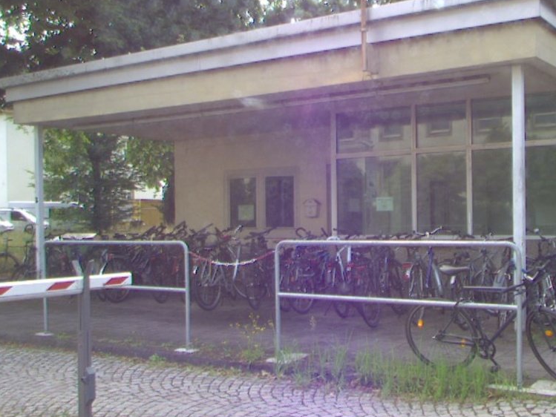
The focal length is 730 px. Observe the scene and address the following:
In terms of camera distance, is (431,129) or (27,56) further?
(27,56)

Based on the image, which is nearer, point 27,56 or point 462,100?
point 462,100

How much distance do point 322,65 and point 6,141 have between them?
5228 cm

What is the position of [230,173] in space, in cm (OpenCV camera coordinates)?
(-101, -74, 1577)

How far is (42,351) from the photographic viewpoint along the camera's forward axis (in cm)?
881

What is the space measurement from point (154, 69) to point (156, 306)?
354cm

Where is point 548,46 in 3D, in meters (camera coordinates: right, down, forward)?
(3.10, -1.79, 8.22)

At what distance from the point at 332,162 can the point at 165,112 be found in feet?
12.4

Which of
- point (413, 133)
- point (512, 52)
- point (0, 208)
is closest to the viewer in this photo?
point (512, 52)

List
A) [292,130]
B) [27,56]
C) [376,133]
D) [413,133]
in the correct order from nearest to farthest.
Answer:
1. [376,133]
2. [413,133]
3. [292,130]
4. [27,56]

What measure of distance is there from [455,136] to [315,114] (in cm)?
422

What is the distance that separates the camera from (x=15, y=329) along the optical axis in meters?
9.90

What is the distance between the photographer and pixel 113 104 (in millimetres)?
12022

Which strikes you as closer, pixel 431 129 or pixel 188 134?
pixel 431 129

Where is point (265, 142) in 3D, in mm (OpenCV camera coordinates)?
(-243, -1314, 15209)

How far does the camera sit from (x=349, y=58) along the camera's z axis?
9.34 metres

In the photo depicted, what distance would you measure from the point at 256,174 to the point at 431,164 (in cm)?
365

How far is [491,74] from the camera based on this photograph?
8786 millimetres

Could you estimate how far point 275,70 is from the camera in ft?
33.0

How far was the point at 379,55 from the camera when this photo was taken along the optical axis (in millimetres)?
9068

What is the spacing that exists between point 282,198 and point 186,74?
8709 mm

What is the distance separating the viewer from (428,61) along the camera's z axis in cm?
869

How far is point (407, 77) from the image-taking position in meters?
8.90
